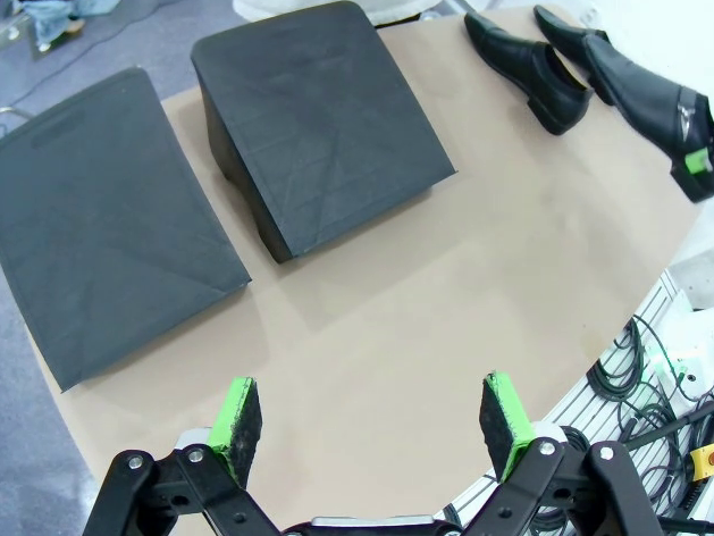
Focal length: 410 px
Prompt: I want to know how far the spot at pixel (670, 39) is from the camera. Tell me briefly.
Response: The distance between the lens and the spot at pixel (670, 39) is 97.7 cm.

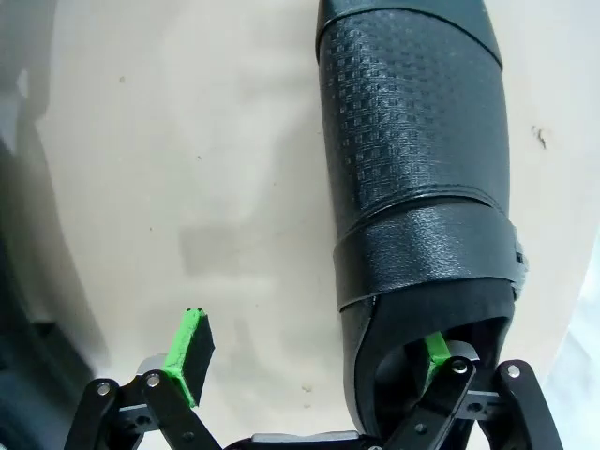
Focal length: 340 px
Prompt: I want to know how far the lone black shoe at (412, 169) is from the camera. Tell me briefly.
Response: The distance between the lens and the lone black shoe at (412, 169) is 9.5 cm.

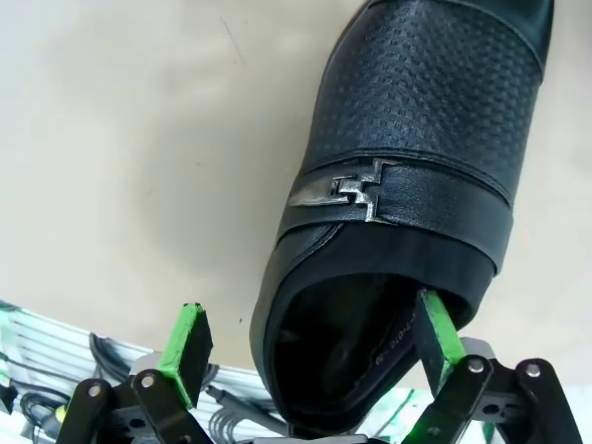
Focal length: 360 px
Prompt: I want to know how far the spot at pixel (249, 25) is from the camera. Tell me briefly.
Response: The distance between the lens and the spot at pixel (249, 25) is 15.7 cm.

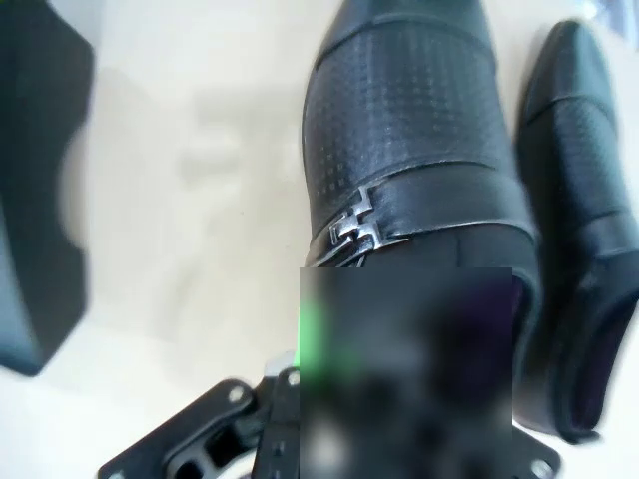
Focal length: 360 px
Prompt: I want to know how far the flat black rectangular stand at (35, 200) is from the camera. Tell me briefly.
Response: The distance between the lens and the flat black rectangular stand at (35, 200) is 13.3 cm.

